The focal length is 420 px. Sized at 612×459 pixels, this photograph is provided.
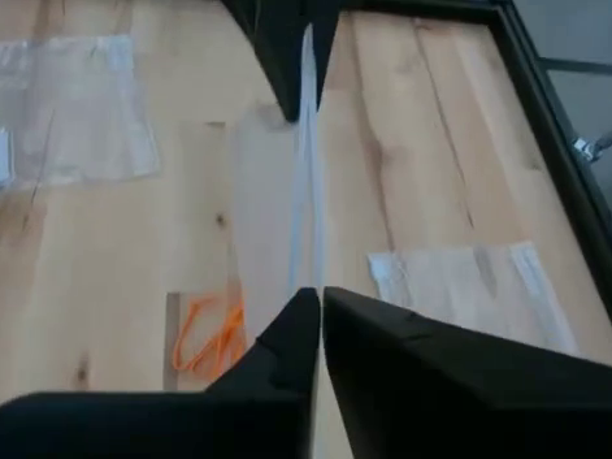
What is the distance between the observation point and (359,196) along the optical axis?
365 millimetres

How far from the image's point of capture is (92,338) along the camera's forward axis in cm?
26.7

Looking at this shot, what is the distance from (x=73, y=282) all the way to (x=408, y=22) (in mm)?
443

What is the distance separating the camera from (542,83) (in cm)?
46.1

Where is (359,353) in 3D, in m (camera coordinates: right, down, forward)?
(0.010, 0.023, 0.080)

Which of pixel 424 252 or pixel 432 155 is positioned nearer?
pixel 424 252

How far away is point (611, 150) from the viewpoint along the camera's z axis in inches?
61.92

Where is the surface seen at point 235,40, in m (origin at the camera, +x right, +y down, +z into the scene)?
(-0.071, -0.189, 0.419)

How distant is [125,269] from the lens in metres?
0.293

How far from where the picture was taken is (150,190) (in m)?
0.325

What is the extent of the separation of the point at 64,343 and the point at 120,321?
3.6 cm

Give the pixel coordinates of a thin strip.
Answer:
(300, 193)

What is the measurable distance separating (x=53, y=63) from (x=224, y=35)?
0.160 metres

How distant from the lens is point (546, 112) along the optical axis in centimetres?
44.3

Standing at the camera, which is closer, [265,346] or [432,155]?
[265,346]

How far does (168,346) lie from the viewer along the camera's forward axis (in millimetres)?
276

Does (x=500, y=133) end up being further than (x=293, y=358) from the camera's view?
Yes

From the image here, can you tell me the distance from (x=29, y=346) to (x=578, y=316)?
0.414 meters
